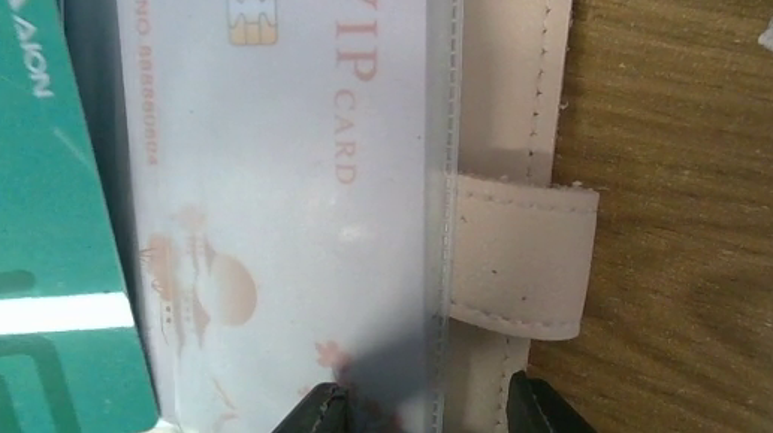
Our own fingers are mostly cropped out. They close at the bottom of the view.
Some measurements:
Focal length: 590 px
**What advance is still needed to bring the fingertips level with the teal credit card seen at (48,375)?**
about 8 millimeters

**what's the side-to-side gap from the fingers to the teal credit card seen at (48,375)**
left 68 millimeters

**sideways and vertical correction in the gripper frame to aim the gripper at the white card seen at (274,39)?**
left 23 millimeters, up 57 millimeters

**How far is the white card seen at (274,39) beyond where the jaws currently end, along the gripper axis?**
about 18 millimeters

